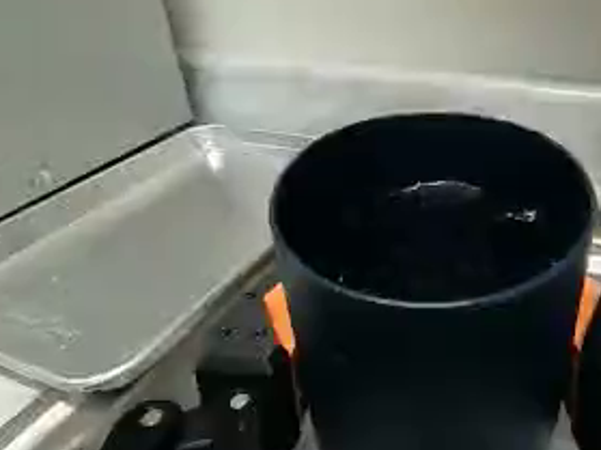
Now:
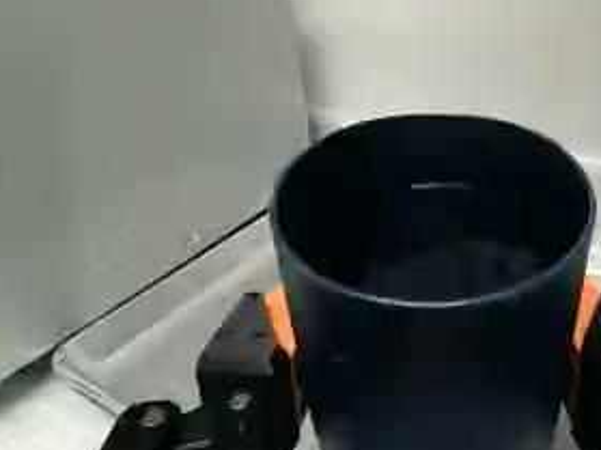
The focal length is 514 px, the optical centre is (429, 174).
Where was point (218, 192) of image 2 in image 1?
[72, 128]
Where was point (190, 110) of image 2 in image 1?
[27, 38]
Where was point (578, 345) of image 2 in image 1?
on the gripper
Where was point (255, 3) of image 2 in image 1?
out of view
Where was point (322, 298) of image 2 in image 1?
on the gripper
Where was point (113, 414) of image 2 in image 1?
out of view
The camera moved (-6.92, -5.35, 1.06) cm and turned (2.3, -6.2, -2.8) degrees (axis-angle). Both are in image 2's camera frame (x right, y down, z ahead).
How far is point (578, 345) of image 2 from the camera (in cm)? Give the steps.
Same point in image 1: it moves with the camera, so can't triangulate
Depth by eye ≈ 13.4 cm
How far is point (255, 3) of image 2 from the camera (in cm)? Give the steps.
Same point in image 1: out of view, so can't triangulate
Depth by eye ≈ 48.1 cm
